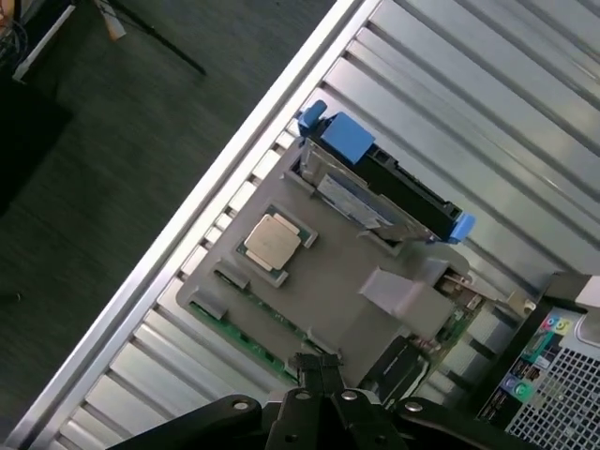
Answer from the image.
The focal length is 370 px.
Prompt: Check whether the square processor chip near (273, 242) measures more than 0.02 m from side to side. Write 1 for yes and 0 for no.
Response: 1

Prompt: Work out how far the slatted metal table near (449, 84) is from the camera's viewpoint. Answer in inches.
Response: 14.9 in

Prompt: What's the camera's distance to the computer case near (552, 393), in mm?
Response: 300 mm

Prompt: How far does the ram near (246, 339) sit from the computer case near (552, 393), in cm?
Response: 26.5 cm

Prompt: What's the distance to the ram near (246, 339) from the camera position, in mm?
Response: 348 mm

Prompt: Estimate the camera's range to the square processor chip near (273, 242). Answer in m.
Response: 0.349 m

